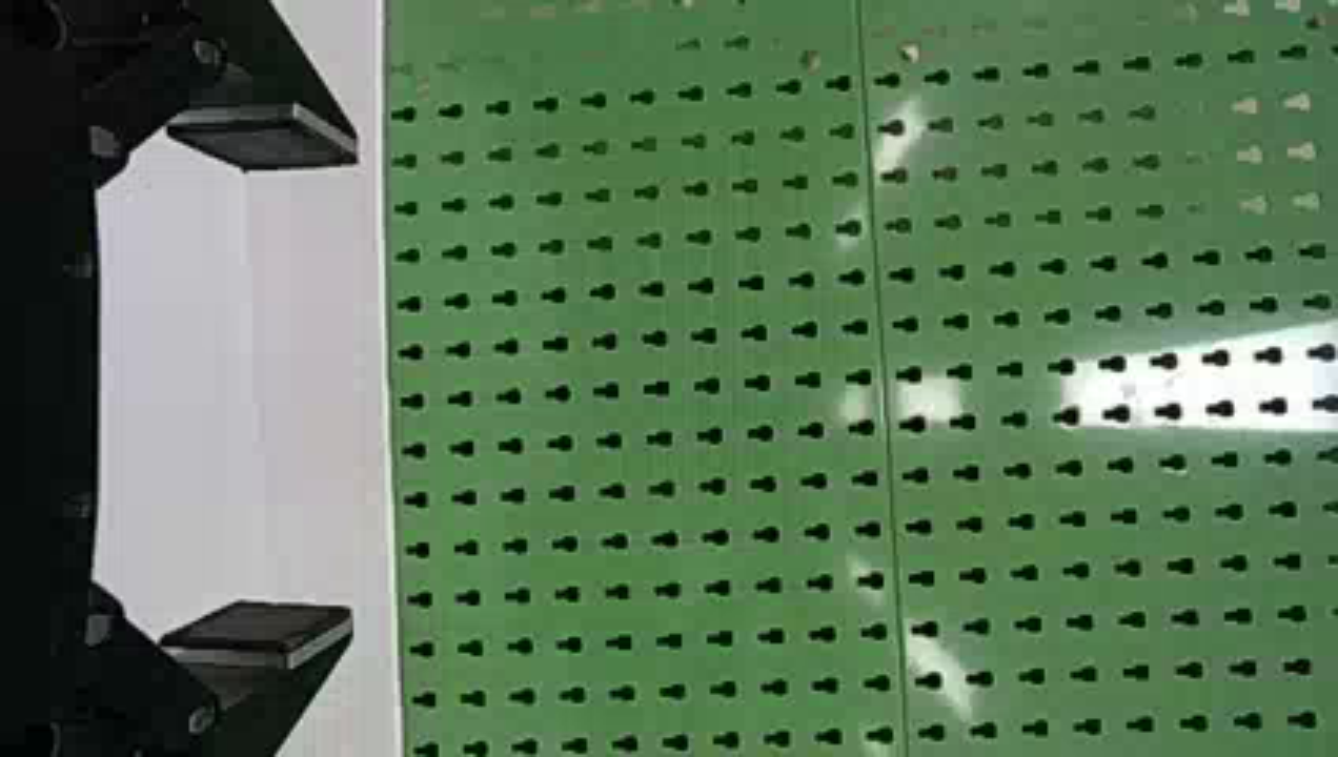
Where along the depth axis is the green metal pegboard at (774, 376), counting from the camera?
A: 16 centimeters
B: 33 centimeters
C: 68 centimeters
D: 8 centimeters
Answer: C
